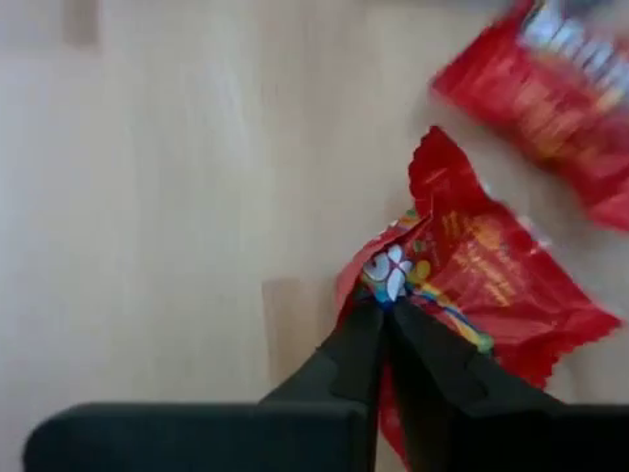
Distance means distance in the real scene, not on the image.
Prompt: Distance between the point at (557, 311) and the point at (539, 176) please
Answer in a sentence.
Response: It comes to 4.7cm.

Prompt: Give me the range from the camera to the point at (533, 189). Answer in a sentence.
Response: It's about 13.2cm away.

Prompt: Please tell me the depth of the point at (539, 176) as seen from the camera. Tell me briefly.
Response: Approximately 13.3cm.

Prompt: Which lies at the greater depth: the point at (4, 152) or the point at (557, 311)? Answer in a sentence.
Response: That's the point at (4, 152).

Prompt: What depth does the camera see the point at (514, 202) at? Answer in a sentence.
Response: It's about 13.1cm away.

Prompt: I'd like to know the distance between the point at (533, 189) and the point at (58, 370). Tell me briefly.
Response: 15.0cm or so.

